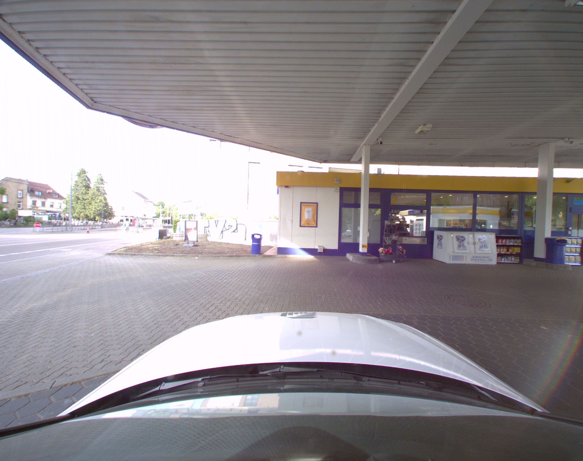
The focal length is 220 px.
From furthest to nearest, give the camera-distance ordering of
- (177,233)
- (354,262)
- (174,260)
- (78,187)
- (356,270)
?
1. (78,187)
2. (177,233)
3. (174,260)
4. (354,262)
5. (356,270)

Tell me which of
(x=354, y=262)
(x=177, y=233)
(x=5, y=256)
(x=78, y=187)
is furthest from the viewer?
(x=78, y=187)

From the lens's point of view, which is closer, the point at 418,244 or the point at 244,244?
the point at 418,244

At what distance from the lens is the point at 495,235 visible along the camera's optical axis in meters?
9.04

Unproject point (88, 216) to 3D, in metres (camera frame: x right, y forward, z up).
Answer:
(-60.58, 63.95, 3.64)

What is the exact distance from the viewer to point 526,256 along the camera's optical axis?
29.8 ft

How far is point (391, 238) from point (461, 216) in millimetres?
8826

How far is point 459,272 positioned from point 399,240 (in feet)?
8.54

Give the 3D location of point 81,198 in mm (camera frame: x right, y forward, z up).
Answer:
(-61255, 62361, 8655)

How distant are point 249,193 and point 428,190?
34.1 meters

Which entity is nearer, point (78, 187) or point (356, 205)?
point (356, 205)

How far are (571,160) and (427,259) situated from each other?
8.63m

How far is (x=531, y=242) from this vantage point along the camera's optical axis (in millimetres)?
9028

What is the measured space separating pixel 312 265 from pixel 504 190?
8.65 m

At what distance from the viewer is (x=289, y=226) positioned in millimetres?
9385

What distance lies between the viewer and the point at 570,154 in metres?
9.39

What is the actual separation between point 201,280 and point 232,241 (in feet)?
36.4

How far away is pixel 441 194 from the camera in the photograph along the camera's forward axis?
10241mm

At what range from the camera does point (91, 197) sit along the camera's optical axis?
6243 centimetres

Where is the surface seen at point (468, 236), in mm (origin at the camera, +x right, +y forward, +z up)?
(6545, 8270, -279)

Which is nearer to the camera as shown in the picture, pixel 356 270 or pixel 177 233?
pixel 356 270

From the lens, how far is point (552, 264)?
7709 mm

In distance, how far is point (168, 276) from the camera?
6503 mm
